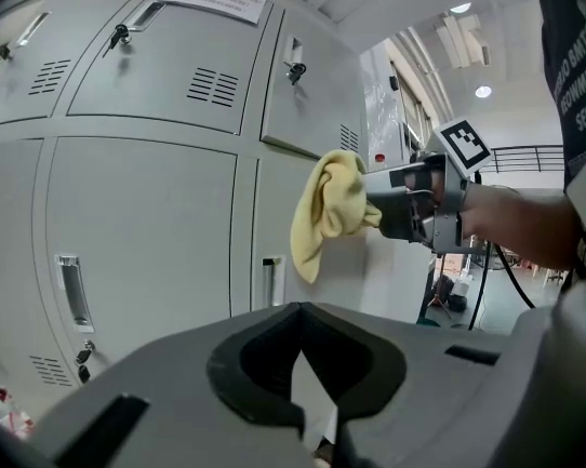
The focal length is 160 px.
(1) Please determine how far apart pixel [155, 178] and pixel [199, 191] are. [cm]
Solution: 5.9 centimeters
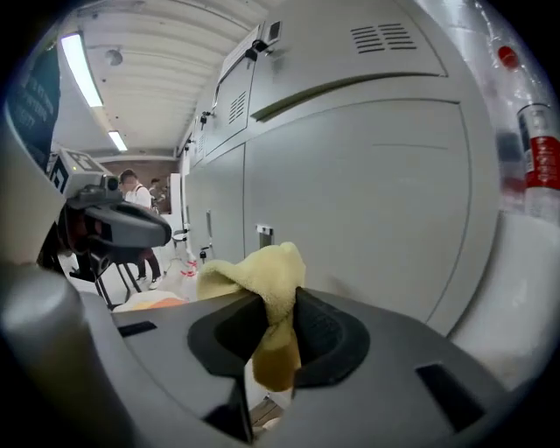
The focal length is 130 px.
(2) Please determine how far apart pixel [178, 157] and pixel [167, 163] are. [cm]
Solution: 38.6 centimeters
